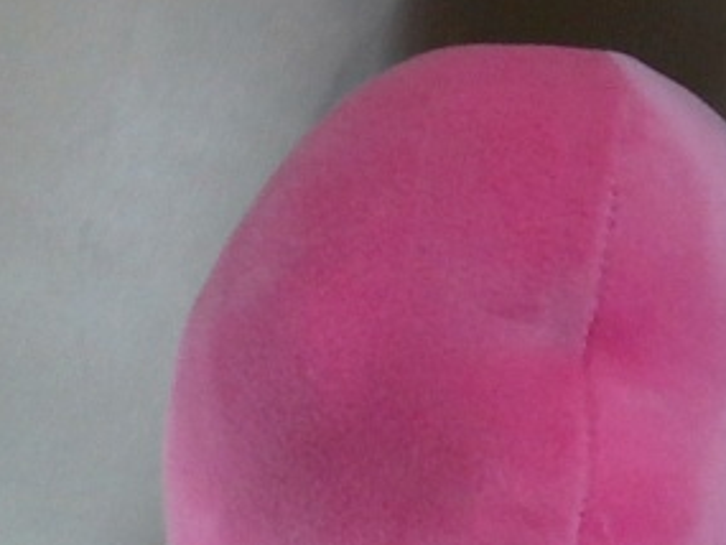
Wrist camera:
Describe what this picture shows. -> A close-up of a soft, rounded pink object with a stitched seam, in front of a plain pale grey area with a dark patch at the top.
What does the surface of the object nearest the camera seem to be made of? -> Soft, plush fabric
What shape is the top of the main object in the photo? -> Rounded, like a dome
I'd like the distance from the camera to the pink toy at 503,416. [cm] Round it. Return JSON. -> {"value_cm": 14}
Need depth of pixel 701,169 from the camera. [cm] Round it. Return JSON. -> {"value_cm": 17}
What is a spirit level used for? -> It is used to check whether a surface is perfectly horizontal or vertical.
